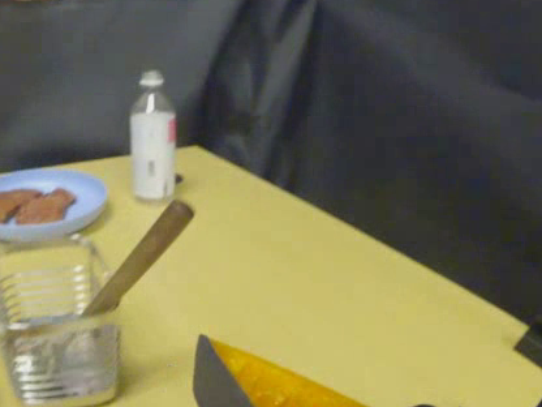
Q: What's the z-distance of the surface at [138, 309] from the camera? Give it in inches. Return JSON.
A: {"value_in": 13.5}
Q: Looking at this photo, what's the depth of the surface at [422, 369]? Give it in inches. Return JSON.
A: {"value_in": 12.6}
Q: Please identify which of the surface at [42, 330] and the surface at [275, 330] is nearest the camera. Return JSON.
A: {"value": "surface at [42, 330]"}
